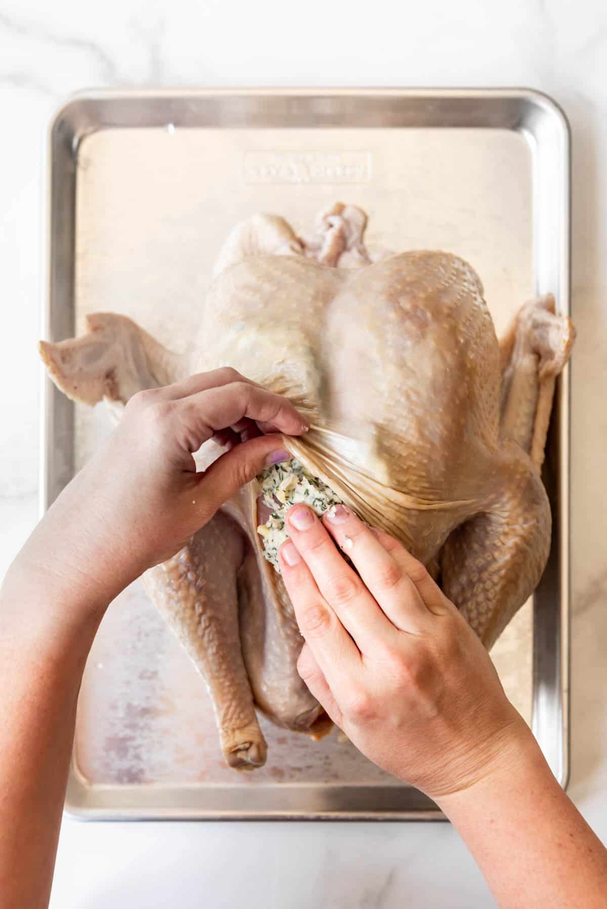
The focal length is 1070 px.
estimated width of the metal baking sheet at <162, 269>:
338 millimetres
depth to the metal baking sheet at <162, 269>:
692 millimetres
